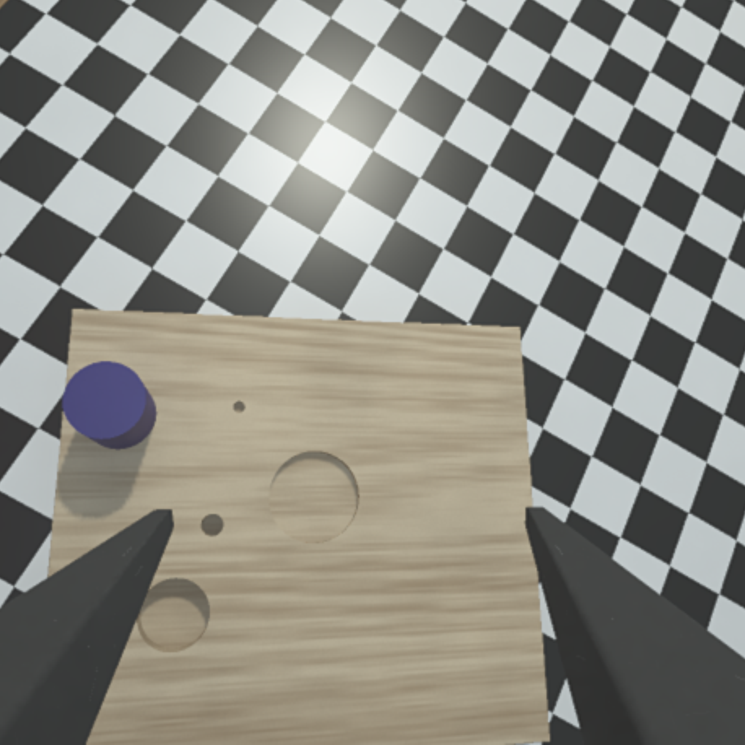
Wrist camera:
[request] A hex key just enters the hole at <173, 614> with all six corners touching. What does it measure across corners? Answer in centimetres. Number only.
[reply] 2.9
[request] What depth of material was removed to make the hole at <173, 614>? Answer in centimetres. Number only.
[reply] 1.1
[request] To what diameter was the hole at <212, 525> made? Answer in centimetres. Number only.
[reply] 0.9
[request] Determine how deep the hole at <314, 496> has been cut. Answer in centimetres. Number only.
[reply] 0.4
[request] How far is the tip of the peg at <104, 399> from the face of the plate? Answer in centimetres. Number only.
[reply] 3.7
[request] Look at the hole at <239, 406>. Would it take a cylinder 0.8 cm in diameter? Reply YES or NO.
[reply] NO.
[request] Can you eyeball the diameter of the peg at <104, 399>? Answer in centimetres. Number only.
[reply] 3.0
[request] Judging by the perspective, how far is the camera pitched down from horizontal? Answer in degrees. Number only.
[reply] 73
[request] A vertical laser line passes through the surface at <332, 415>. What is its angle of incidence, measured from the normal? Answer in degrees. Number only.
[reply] 0
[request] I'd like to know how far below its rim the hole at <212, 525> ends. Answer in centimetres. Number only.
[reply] 1.1
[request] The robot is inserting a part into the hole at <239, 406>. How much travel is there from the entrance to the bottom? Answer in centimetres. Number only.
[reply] 0.4
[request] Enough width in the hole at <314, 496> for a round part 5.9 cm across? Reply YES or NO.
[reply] NO.
